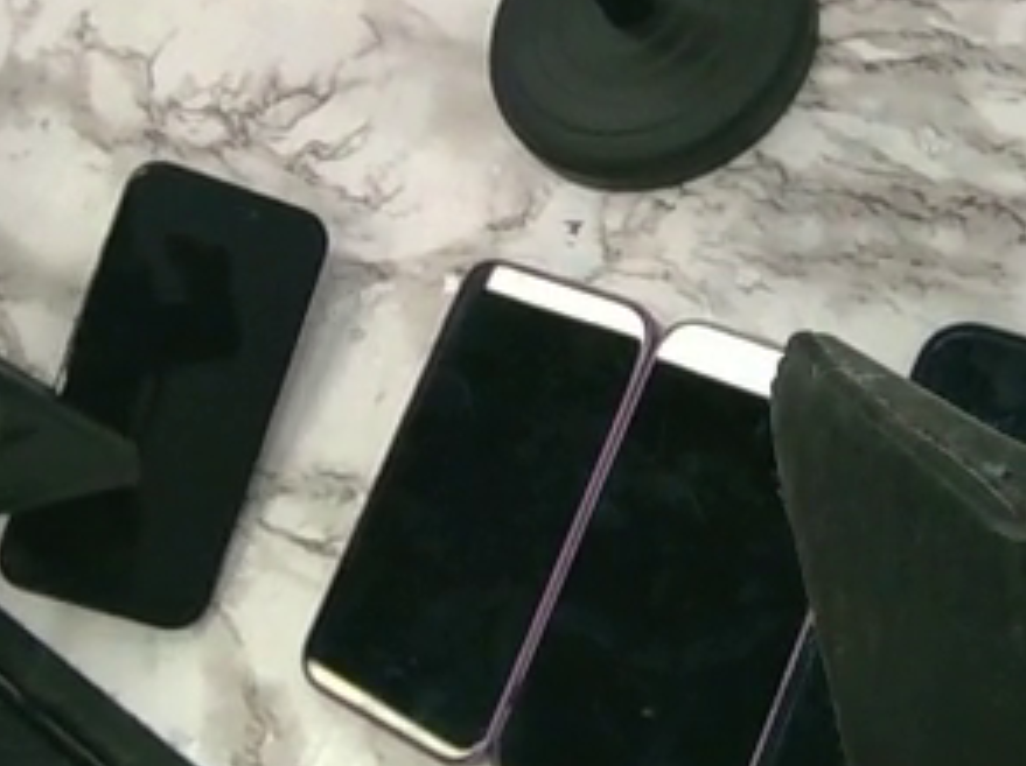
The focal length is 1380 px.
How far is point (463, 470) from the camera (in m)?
0.427
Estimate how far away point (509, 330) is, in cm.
43.9
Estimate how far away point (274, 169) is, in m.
0.522
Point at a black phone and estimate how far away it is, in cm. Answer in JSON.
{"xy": [211, 267], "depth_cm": 47.9}
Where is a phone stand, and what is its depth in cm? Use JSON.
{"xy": [663, 22], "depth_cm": 44.6}
